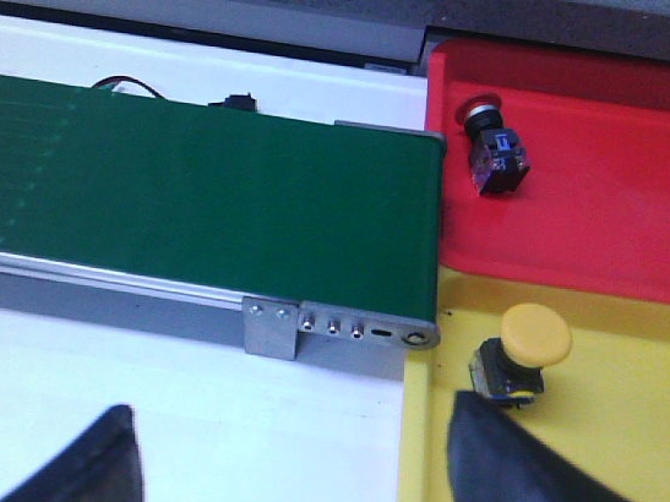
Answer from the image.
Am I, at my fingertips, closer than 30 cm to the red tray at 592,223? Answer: No.
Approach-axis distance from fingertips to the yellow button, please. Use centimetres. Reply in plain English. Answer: 19.6 cm in the pointing direction.
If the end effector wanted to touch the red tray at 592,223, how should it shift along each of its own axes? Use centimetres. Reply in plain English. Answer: You'd move 22.7 cm right, 5.2 cm down and 35.3 cm forward.
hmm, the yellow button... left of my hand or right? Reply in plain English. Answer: From what I can see, right.
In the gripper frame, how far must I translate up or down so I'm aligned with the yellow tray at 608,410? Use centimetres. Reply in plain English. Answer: You'd move 14.0 cm down.
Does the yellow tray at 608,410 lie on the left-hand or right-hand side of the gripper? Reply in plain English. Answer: I'm going with right.
